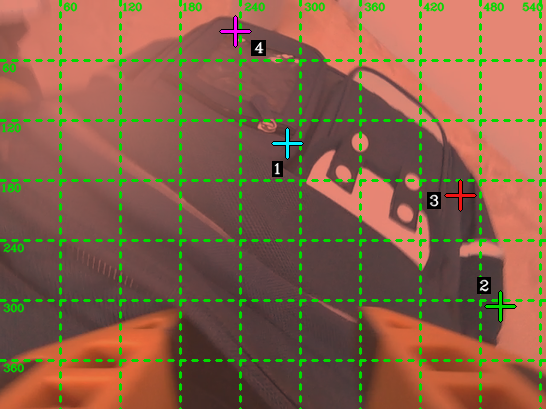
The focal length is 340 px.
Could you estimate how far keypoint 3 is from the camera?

about 30.9 centimeters

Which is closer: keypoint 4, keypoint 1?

keypoint 1

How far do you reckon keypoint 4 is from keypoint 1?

about 14.5 centimeters

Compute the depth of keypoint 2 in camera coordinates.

about 26.2 centimeters

